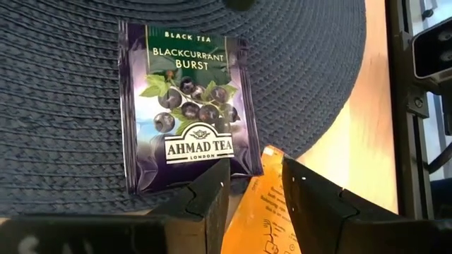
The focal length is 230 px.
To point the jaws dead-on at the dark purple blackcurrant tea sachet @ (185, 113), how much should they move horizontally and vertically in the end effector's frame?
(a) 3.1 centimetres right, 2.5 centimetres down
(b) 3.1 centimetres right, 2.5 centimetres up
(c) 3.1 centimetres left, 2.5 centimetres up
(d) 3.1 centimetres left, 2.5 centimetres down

(c) 3.1 centimetres left, 2.5 centimetres up

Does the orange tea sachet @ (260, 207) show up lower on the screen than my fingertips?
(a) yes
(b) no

(a) yes

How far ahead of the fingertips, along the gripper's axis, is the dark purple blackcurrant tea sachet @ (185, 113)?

0.9 centimetres

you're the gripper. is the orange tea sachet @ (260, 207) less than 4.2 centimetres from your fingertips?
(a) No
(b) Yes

(b) Yes

